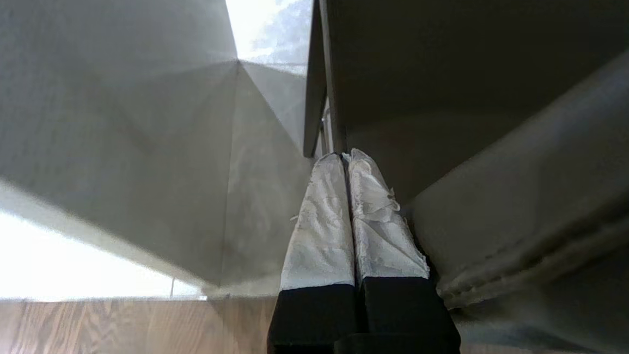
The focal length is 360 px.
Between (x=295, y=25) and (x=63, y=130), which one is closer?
(x=63, y=130)

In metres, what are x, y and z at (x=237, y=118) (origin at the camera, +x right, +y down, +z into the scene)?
(-0.201, -0.152, 0.929)

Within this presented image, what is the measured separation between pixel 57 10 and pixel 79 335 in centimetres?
70.7

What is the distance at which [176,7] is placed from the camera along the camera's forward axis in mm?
530

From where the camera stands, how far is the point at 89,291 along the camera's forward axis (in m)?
0.746

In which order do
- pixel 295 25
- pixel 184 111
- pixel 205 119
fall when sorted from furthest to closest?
pixel 295 25 → pixel 205 119 → pixel 184 111

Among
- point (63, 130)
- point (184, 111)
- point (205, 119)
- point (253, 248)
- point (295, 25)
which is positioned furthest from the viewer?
point (295, 25)

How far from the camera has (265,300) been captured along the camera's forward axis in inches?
29.77

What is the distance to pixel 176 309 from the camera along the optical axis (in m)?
0.741

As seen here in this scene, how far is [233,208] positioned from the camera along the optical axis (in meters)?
0.832

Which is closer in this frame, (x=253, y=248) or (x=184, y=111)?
(x=184, y=111)

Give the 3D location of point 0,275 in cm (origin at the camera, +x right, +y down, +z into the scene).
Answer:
(-68.2, 21.4, 75.0)

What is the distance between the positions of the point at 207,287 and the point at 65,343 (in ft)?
1.009

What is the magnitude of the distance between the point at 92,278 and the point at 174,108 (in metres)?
0.499

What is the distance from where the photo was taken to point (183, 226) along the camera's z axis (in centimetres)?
53.3

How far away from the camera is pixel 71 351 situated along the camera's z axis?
0.700 metres

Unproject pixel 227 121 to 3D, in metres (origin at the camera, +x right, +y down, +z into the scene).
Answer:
(-0.209, -0.134, 0.857)

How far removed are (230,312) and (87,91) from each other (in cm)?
58.1

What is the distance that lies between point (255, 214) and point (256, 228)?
33 millimetres

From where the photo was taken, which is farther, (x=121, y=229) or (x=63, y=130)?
(x=121, y=229)

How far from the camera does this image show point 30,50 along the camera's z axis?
22.7 centimetres

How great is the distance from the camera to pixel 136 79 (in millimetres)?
382

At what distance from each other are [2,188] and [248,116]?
74.9 centimetres
